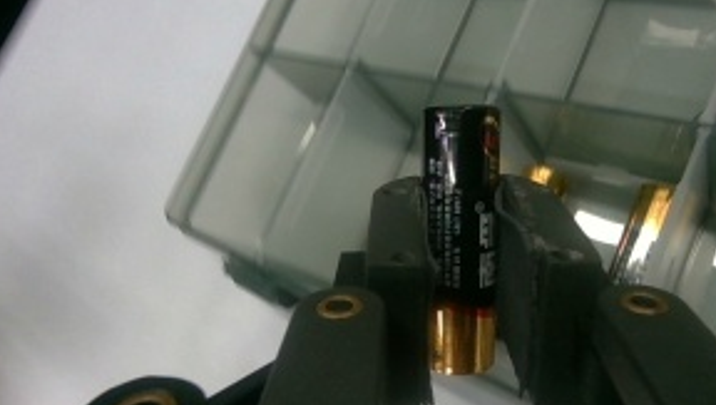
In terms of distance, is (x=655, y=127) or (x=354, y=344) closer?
(x=354, y=344)

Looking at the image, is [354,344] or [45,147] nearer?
[354,344]

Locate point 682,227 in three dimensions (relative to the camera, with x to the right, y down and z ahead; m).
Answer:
(0.069, 0.005, 0.107)

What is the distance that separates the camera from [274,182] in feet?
0.694

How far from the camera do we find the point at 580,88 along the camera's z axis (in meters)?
0.162

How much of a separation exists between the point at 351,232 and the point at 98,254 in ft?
0.513

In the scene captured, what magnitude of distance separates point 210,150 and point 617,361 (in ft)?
0.507

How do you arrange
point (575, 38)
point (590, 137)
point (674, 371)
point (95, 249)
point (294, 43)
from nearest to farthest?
point (674, 371), point (590, 137), point (575, 38), point (294, 43), point (95, 249)

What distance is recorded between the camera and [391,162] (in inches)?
7.29

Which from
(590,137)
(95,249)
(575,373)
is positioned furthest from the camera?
(95,249)

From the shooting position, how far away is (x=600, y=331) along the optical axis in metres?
0.069

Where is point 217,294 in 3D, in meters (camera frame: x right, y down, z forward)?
(-0.055, 0.037, 0.220)

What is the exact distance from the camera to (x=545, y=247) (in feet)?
0.243

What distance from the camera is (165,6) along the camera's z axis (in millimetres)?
322

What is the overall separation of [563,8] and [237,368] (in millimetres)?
162

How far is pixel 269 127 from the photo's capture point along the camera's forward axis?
20.3 centimetres

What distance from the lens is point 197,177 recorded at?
187 mm

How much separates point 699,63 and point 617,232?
5.4 centimetres

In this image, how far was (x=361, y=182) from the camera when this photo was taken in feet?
0.579

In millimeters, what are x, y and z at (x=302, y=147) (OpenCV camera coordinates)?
(-21, -21, 220)

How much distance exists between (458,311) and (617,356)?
0.107ft

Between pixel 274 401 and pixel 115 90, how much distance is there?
0.993 feet

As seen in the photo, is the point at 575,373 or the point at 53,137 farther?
the point at 53,137
